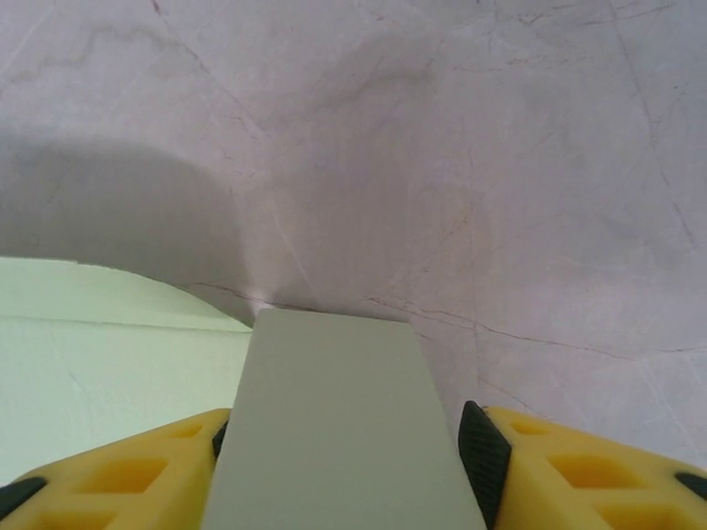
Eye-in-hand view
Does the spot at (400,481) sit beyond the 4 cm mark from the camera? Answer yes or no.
yes
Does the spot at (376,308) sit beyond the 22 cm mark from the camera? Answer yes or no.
no
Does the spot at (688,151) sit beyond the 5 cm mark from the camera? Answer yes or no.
yes
